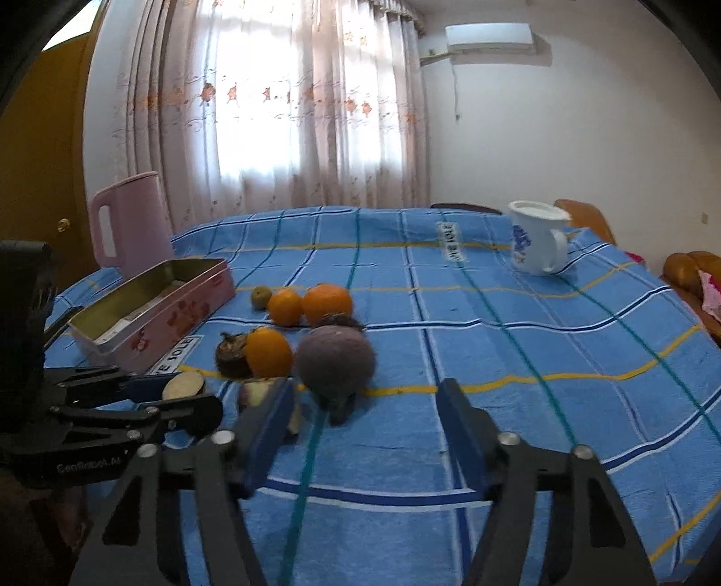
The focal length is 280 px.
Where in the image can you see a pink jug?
[129,223]

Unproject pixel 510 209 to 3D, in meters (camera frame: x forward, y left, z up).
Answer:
(0.344, -0.214, 0.147)

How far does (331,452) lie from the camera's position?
0.137m

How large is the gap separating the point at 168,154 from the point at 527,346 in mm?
1296

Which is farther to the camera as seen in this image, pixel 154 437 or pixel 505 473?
pixel 154 437

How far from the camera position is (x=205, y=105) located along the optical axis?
807 millimetres

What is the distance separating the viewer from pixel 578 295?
0.276 m

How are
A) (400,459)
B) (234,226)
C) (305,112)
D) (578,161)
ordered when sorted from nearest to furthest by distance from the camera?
1. (400,459)
2. (234,226)
3. (305,112)
4. (578,161)

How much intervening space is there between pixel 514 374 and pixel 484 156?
2.490 m

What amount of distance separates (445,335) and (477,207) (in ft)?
7.033

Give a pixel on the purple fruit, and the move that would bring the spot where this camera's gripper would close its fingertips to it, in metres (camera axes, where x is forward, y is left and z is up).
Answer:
(337, 363), offset (0.025, 0.016, 0.006)

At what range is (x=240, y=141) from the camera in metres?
1.043

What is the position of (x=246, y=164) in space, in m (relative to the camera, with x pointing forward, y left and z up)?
(1.136, 0.573, 0.715)

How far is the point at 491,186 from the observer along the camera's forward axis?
2.081 metres

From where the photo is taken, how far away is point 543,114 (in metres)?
1.489

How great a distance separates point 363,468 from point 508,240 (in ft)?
1.423

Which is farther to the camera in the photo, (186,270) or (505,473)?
(186,270)

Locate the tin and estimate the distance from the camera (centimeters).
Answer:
(156, 307), 20.6 centimeters

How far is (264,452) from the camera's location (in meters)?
0.074

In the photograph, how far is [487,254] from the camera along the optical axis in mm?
412
